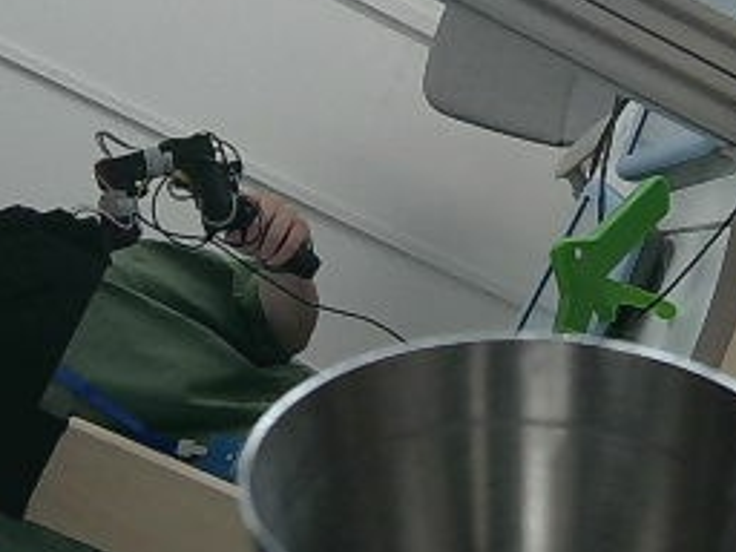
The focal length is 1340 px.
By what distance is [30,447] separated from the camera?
1.253 metres

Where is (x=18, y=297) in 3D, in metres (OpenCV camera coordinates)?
(-0.323, 0.019, 1.254)

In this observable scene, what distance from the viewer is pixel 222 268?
1.762 meters

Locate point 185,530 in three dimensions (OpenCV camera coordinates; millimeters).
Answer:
(-170, 236, 1272)

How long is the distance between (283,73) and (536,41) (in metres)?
1.979

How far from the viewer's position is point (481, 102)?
2184 mm

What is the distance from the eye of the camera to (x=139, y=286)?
1.730 meters

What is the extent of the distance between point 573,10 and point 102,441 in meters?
0.730

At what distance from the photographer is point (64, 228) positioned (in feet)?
4.178

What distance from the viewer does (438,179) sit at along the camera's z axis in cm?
269.7

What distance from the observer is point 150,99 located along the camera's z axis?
2.598 meters

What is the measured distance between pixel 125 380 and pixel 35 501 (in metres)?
0.429

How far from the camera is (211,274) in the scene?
68.87 inches

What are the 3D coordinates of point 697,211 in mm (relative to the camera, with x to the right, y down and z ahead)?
(275, -54, 1109)

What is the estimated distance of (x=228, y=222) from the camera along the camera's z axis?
1422 millimetres

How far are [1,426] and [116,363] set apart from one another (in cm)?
43.5
